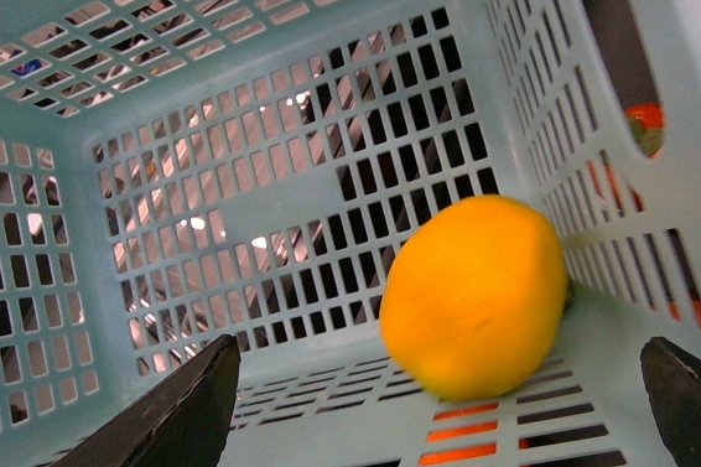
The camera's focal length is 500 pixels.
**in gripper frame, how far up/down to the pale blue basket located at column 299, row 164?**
Down by 47 millimeters

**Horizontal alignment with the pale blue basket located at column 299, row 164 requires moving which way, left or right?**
Left

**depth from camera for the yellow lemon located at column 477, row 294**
Approximately 179 millimeters

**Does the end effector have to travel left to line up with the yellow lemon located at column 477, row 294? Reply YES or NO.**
NO

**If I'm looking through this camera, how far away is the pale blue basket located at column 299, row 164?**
Approximately 323 millimeters

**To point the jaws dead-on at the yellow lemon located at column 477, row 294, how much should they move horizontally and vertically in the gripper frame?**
Right by 21 millimeters, down by 36 millimeters

